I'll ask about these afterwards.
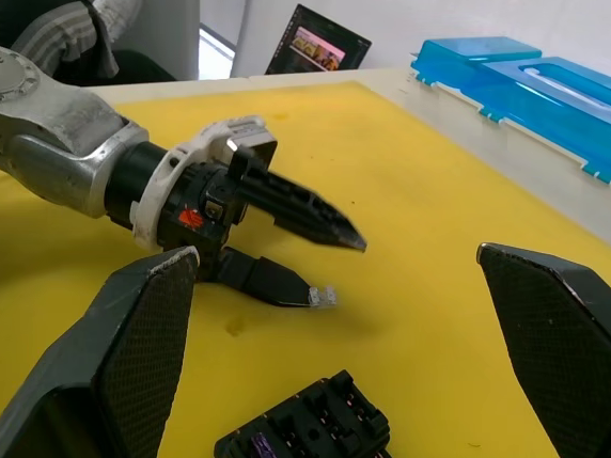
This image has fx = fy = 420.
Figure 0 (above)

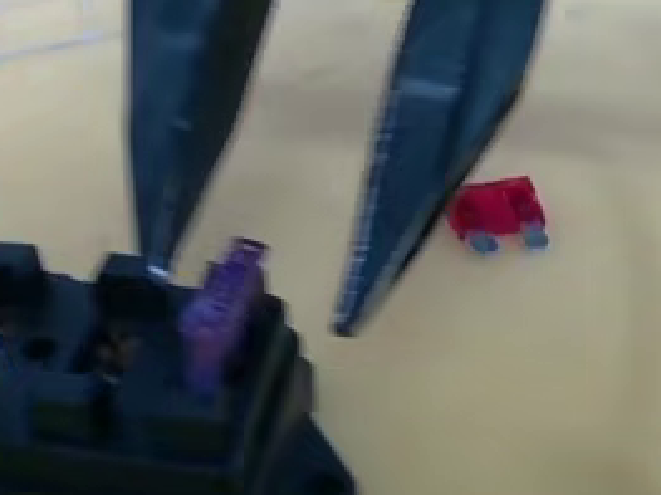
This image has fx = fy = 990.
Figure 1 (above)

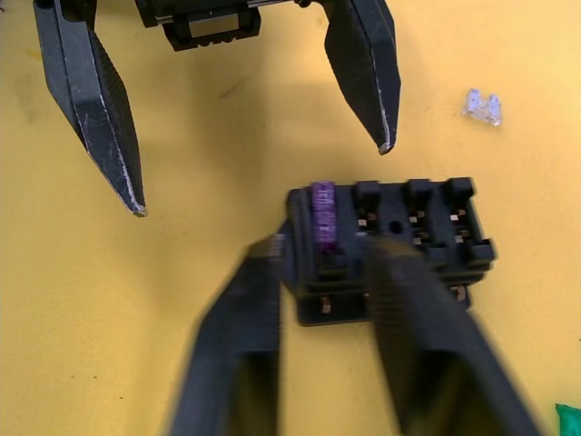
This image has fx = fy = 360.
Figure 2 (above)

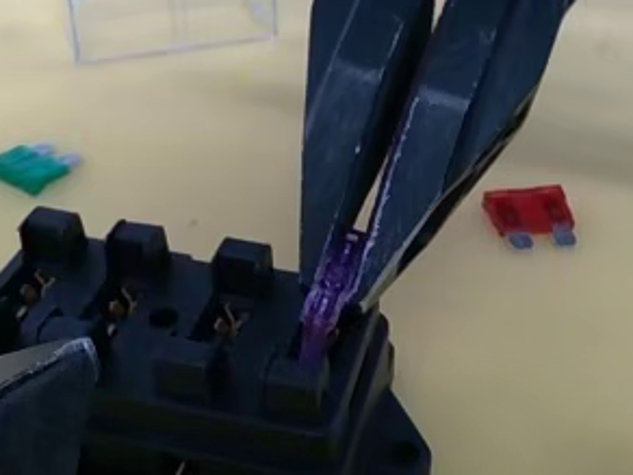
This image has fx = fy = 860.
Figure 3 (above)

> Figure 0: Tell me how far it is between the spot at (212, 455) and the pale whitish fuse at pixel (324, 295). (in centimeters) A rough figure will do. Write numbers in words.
twelve centimetres
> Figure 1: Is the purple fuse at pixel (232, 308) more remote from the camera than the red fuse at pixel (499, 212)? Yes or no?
no
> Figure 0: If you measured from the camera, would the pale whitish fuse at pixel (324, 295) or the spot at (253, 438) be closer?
the spot at (253, 438)
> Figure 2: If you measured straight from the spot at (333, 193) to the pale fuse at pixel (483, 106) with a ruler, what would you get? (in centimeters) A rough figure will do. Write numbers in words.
eleven centimetres
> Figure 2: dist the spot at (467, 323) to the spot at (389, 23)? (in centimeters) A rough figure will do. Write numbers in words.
ten centimetres
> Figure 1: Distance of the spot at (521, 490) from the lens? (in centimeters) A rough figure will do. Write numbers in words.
fifteen centimetres
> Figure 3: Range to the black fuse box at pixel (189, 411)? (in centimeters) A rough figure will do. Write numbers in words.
twelve centimetres
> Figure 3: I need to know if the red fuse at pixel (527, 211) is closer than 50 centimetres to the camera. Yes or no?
yes
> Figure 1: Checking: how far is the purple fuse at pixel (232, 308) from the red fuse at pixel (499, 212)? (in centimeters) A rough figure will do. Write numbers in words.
nine centimetres
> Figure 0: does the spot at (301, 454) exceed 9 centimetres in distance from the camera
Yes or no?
yes
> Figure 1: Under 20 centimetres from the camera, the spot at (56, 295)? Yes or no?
yes
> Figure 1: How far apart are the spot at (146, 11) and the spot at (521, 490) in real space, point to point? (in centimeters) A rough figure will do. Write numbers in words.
nine centimetres
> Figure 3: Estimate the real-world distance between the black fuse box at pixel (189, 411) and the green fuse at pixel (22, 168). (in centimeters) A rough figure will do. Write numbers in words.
thirteen centimetres
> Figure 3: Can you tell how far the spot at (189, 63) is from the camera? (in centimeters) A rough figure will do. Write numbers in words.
twenty-eight centimetres
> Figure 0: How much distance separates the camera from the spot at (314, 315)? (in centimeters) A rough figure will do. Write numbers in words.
twenty-six centimetres
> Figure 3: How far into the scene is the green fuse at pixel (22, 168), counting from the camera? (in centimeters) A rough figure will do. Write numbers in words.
twenty-two centimetres
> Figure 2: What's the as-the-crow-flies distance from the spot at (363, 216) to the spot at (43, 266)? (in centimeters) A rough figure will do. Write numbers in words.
twelve centimetres
